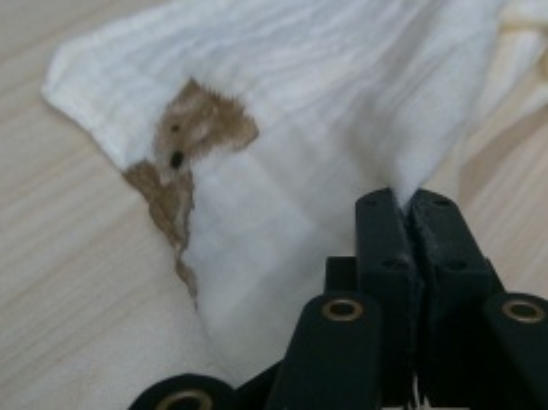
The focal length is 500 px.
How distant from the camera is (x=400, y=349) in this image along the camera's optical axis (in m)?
0.076

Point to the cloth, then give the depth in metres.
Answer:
[331, 72], 0.159 metres

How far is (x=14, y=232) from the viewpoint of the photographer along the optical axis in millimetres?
154

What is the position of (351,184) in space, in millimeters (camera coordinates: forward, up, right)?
(128, 5, 21)

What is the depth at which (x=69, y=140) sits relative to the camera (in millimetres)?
165

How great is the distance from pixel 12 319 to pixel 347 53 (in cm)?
12.2

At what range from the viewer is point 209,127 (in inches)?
6.19

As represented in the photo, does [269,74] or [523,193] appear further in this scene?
[269,74]

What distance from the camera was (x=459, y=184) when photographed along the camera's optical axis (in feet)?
0.454

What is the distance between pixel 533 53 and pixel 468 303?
0.327 ft

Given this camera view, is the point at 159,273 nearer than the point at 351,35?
Yes

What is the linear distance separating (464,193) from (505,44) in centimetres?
4.5

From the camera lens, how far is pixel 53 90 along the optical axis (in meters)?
0.176

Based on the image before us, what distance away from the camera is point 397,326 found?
0.247ft

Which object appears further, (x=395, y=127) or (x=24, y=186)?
(x=24, y=186)

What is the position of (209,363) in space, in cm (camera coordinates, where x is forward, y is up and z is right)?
(12.8, -3.9, -1.5)

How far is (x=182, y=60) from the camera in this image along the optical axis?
0.571ft
